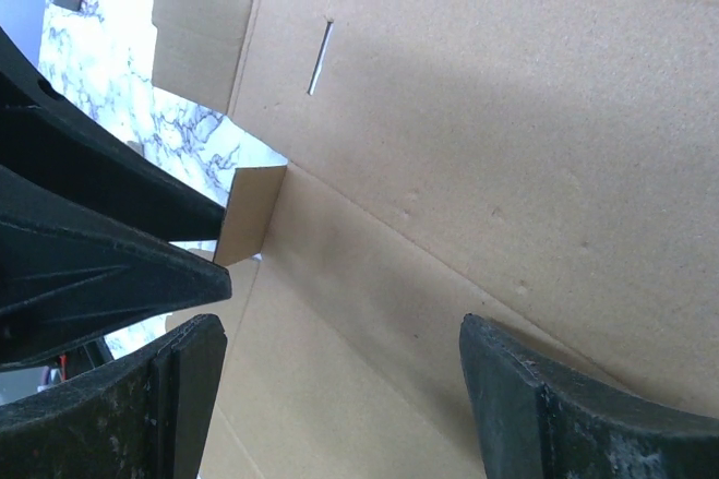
**What distance is the box at [552, 153] from the robot's fingertips (m)? Just the number.**
0.080

